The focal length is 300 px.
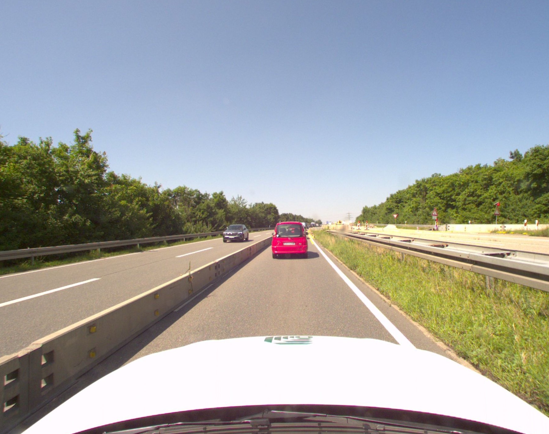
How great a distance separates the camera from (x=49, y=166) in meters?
17.5

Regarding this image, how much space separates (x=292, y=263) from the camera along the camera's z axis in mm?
11580

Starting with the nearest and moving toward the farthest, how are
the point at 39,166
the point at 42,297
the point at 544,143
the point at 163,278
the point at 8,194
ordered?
1. the point at 42,297
2. the point at 163,278
3. the point at 8,194
4. the point at 39,166
5. the point at 544,143

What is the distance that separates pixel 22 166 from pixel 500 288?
1986 centimetres

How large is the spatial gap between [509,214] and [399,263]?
122 feet

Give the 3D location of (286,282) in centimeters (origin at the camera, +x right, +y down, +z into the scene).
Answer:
(32, 171, 780)

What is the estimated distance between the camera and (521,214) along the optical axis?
34.0 meters

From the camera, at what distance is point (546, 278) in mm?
3279

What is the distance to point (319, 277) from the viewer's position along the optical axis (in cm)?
850

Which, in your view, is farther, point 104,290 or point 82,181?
point 82,181

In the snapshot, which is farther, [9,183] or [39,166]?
[39,166]

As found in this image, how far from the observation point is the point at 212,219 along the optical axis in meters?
44.4

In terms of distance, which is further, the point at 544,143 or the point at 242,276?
the point at 544,143

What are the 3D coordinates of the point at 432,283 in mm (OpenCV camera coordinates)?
(3108, 1301, 5721)

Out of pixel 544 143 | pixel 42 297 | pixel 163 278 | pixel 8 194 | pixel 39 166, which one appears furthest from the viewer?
pixel 544 143

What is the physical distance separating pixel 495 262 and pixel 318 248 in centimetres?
1399

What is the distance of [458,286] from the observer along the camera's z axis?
5.02m

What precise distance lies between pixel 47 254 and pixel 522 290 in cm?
1561

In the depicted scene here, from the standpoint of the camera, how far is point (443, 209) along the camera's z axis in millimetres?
51734

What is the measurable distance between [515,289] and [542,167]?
126 ft

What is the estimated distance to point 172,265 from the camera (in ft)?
38.7

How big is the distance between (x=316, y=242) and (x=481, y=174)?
3918 centimetres

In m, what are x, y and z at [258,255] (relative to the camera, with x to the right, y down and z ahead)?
(-0.77, 1.92, 15.17)
